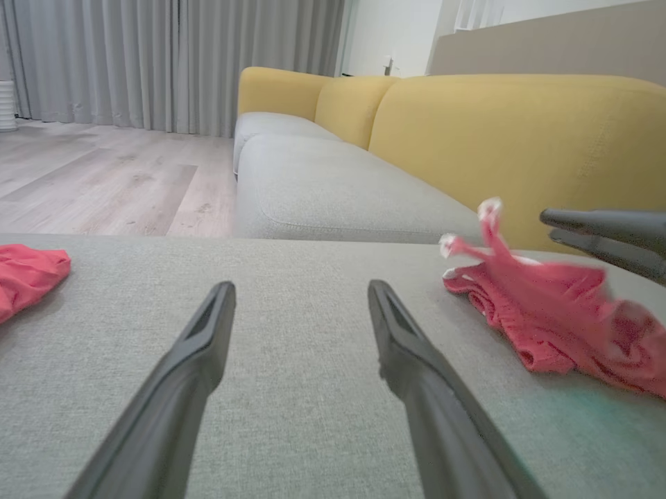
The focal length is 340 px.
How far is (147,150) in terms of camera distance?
2420 millimetres

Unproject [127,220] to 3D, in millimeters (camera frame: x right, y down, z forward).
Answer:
(-825, -118, 1291)

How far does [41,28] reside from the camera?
268.7 centimetres

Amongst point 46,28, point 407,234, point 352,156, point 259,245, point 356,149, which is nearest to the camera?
point 259,245

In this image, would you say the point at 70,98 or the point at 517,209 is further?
the point at 70,98

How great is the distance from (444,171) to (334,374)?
982 mm

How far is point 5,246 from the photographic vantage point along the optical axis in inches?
10.14

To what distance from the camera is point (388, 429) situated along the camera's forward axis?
20.3 cm

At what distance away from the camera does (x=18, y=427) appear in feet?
0.511

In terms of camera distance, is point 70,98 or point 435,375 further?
point 70,98

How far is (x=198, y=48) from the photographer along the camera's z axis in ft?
10.219

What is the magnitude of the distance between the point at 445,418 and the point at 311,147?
4.043ft

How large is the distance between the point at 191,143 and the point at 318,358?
10.016 ft

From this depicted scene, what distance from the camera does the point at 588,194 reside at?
0.712 m

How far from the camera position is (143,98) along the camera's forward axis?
123.20 inches

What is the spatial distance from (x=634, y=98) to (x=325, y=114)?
2.008 metres

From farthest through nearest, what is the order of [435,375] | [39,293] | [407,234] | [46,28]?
1. [46,28]
2. [407,234]
3. [39,293]
4. [435,375]

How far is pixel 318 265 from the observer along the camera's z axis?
1.237 feet

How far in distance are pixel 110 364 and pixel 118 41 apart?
378.9 centimetres

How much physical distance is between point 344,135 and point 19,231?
5.254 feet

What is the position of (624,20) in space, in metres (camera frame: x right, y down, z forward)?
(0.758, -0.598, 0.930)

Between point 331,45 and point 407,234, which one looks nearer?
point 407,234

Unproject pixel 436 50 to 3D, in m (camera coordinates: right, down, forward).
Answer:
(0.514, -1.003, 1.783)
